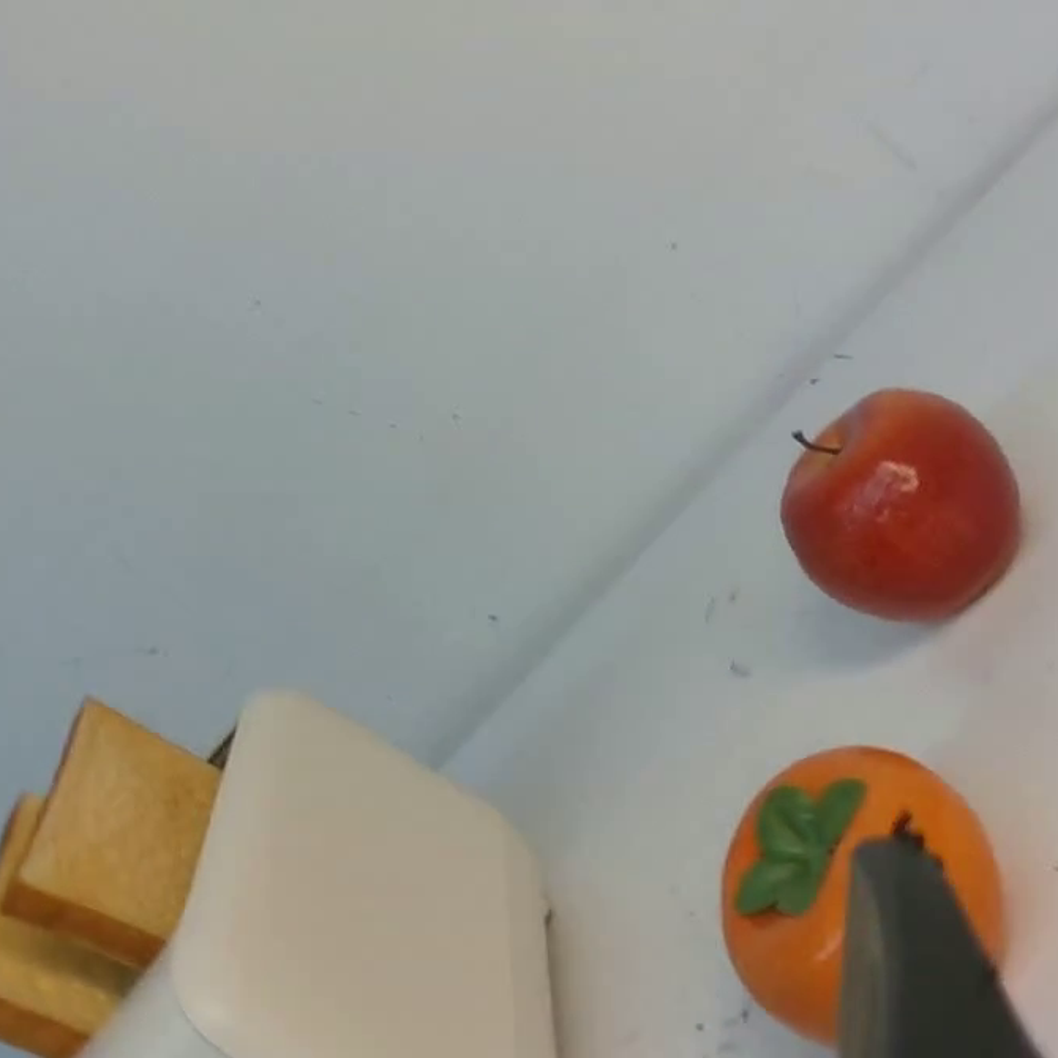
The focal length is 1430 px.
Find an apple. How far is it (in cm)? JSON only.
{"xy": [900, 510], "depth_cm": 48.5}
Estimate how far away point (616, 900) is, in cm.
61.3
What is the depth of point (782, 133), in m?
0.738
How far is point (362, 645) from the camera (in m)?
0.883
